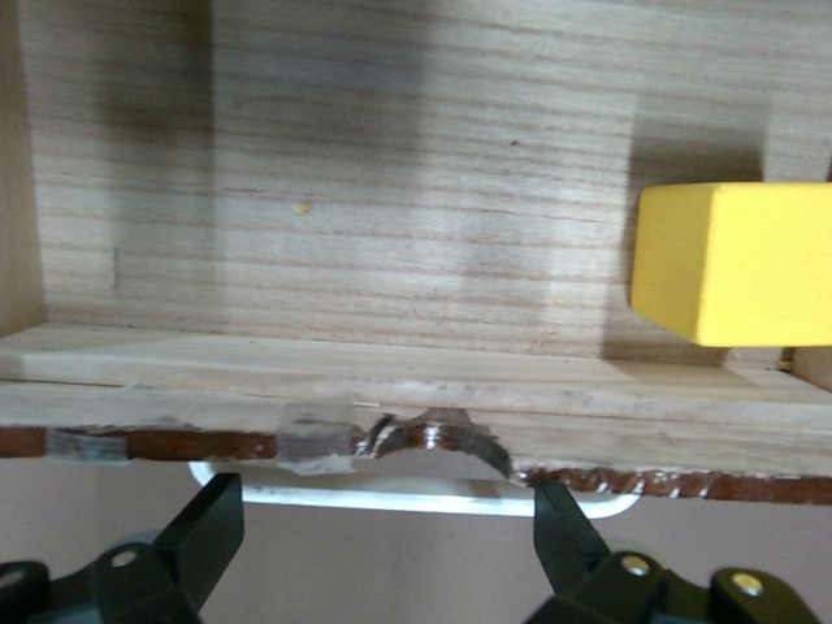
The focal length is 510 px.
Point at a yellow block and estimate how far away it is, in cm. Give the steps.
Pixel: (732, 272)
Edge pixels: (731, 183), (731, 346)
Apparent size = 346 - 183 = 163 px
Physical size ~ 4.8 cm
Distance from the camera = focal length * physical size / apparent size = 510 * 4.8 / 163 = 15.0 cm
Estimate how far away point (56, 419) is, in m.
0.136
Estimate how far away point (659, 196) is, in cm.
17.6
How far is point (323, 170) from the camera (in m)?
0.188
